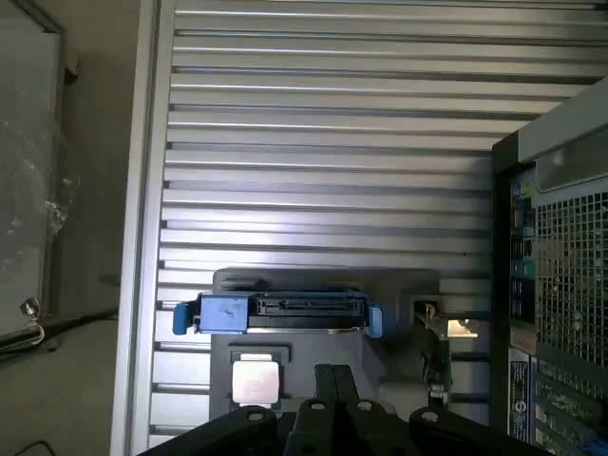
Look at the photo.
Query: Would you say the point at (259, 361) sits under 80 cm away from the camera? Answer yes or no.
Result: Yes
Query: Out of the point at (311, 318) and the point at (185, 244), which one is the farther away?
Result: The point at (185, 244)
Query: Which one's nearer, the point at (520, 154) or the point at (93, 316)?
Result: The point at (520, 154)
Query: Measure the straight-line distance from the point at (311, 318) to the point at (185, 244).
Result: 20.4 cm
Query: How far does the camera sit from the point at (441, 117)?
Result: 37.2 cm
